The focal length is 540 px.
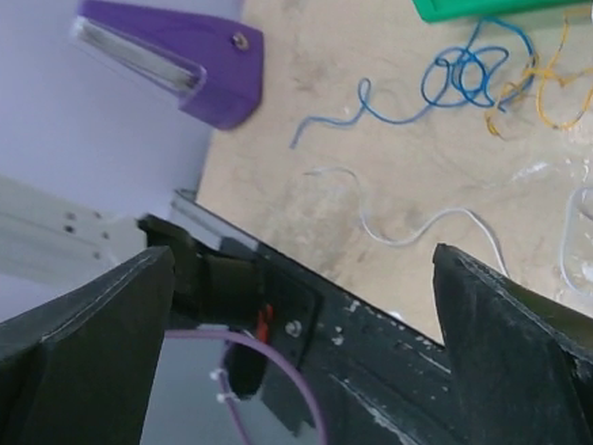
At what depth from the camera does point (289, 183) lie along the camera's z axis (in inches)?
20.75

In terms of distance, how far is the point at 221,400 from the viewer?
555mm

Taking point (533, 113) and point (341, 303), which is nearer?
point (533, 113)

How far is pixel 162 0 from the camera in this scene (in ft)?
2.287

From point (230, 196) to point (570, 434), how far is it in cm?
57.8

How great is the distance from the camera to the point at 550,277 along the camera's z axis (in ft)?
0.940

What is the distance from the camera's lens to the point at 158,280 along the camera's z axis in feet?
0.438

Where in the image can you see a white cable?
(422,229)

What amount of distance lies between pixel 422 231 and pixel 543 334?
289 mm

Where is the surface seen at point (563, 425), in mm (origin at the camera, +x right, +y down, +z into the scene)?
(37, 28, 75)

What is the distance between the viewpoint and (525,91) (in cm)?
31.4

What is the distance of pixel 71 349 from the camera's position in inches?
3.41

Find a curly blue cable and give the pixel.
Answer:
[457,79]

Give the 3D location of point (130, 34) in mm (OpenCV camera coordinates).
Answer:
(-172, -195, 545)

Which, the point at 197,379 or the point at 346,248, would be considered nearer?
the point at 346,248

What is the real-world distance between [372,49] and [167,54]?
23.5 cm

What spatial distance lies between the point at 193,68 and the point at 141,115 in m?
0.177

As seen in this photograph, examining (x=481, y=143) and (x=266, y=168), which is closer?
(x=481, y=143)

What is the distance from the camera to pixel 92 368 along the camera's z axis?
0.095 metres
